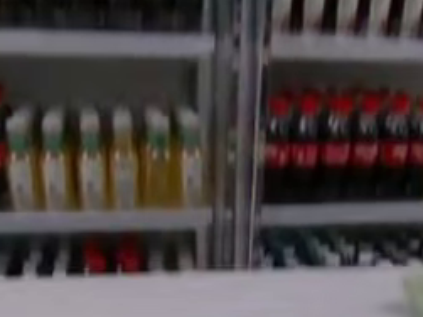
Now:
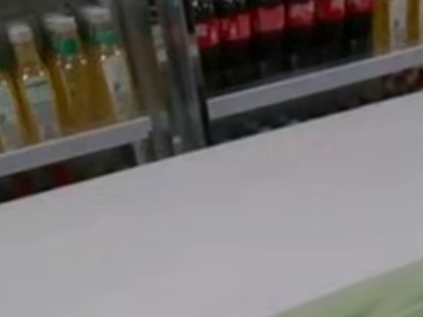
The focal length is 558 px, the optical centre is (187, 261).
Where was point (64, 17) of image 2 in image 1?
[162, 115]
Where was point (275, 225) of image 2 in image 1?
out of view
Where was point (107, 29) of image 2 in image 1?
[193, 132]
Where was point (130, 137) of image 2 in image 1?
[192, 222]
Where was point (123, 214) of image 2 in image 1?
[146, 312]
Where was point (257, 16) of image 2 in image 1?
[324, 148]
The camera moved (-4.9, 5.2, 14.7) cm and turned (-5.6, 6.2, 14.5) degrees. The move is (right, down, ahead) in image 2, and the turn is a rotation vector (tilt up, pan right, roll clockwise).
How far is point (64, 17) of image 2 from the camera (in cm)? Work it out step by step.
In image 1: (162, 115)
Lens distortion: small
Without the rotation = (162, 115) rotated by (5.6, -6.2, -14.5) degrees = (55, 72)
Disparity in y = 72 − 17 = 55 px
Pixels from centre = 72 − 261 = -189 px
Depth = (focal length × move down − pixels from centre × move ahead) / disparity = (558 × 5.2 − (-189) × 14.7) / 55 = (2901.6 − (-2778.3)) / 55 = 5679.9 / 55 = 103.3 cm
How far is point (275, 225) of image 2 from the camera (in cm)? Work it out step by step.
In image 1: out of view, so can't triangulate
Depth by eye ≈ 39.5 cm
